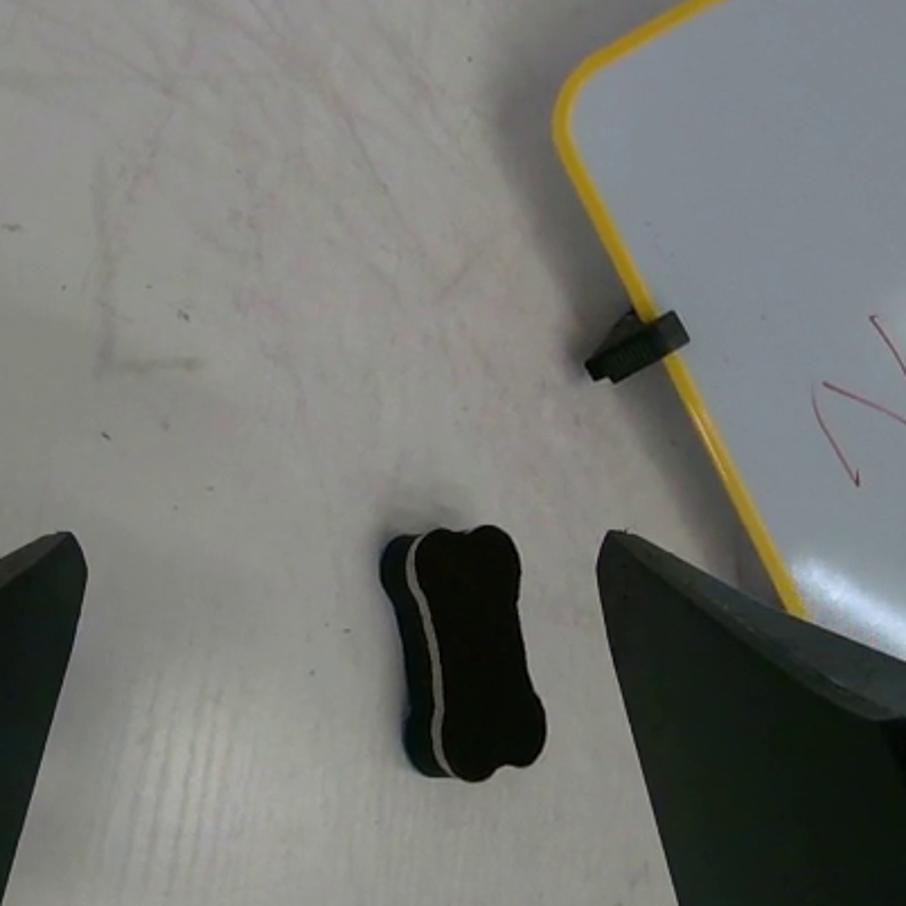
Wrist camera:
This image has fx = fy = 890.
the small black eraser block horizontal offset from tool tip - right 0.037 m
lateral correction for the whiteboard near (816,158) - right
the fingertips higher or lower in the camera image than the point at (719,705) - higher
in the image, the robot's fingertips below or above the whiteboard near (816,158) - below
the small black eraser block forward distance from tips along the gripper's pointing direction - 0.017 m
